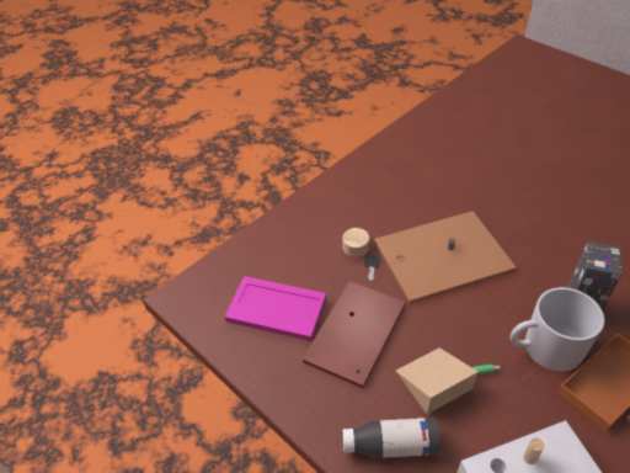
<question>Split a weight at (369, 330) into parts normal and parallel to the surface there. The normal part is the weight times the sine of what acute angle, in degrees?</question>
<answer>90°</answer>
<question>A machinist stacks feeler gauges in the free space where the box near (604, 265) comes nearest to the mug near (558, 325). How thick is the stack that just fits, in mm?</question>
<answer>15 mm</answer>
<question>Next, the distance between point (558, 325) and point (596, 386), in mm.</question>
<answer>107 mm</answer>
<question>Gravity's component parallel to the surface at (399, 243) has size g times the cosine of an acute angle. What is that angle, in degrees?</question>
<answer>90°</answer>
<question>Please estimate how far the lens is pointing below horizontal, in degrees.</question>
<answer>47°</answer>
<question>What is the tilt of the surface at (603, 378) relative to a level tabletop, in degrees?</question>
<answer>0°</answer>
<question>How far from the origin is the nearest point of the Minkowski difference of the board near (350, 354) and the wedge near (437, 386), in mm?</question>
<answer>32 mm</answer>
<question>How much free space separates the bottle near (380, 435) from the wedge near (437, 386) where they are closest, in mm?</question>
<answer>20 mm</answer>
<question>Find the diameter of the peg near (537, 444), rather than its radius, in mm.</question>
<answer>17 mm</answer>
